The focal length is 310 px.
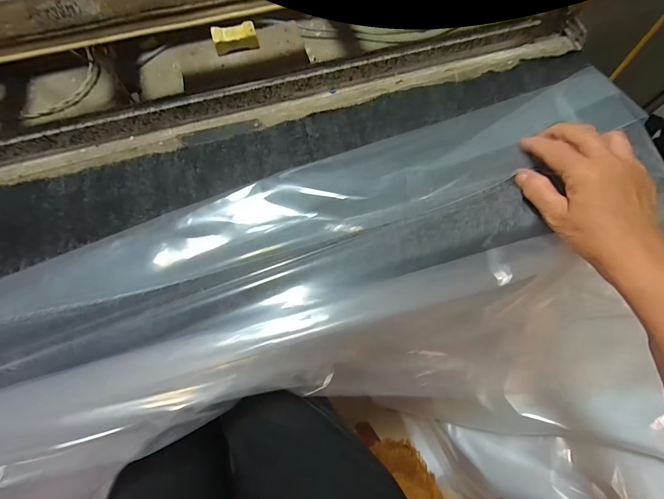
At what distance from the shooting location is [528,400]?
62.7 centimetres

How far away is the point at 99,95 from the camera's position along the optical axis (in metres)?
0.386

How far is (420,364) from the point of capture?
459 mm

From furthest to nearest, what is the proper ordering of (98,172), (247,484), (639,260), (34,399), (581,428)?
(581,428), (247,484), (98,172), (34,399), (639,260)

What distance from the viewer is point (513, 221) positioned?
318mm

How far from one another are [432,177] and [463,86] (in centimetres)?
13.2

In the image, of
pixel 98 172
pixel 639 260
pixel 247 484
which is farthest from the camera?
pixel 247 484

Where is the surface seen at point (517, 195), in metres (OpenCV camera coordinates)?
(0.194, -0.056, 0.327)

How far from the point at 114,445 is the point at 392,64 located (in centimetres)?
51.2

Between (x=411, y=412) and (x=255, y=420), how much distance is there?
662mm

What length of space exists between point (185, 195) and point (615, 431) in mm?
781

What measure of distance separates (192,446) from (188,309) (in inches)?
7.08

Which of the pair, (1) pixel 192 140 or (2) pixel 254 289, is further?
(1) pixel 192 140

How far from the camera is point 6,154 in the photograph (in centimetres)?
33.3

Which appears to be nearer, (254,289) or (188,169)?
(254,289)

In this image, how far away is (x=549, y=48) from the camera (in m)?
0.395

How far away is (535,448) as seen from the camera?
0.601 m

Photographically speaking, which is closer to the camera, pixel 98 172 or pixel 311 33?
pixel 98 172

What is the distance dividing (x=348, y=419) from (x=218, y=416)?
24.57 inches

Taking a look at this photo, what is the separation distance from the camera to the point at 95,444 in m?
0.310

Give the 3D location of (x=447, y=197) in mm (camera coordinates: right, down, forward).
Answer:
(120, -53, 325)

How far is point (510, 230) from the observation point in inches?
12.41

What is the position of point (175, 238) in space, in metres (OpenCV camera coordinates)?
(-0.143, -0.010, 0.287)
